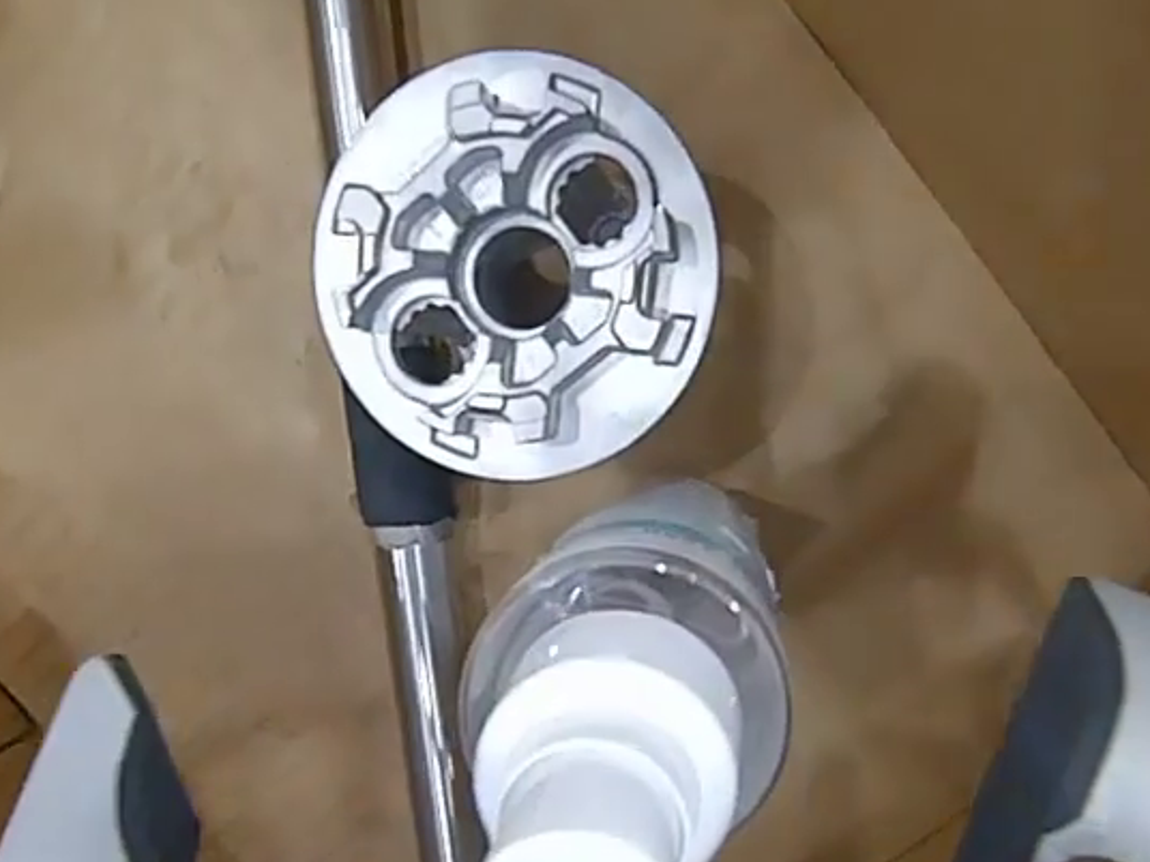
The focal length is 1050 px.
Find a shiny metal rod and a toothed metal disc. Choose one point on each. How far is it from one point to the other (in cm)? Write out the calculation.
Shiny metal rod: pixel (408, 502), depth ~ 20.3 cm
Toothed metal disc: pixel (513, 226), depth ~ 15.3 cm
Difference across the image ~ 4.6 cm
Depth difference = 20.3 - 15.3 = 5.0 cm
Distance = sqrt(difference across the image**2 + depth difference**2) = sqrt(4.6**2 + 5.0**2) = 6.8 cm
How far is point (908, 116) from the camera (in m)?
0.175
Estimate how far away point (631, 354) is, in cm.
15.5
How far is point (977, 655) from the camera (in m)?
0.216
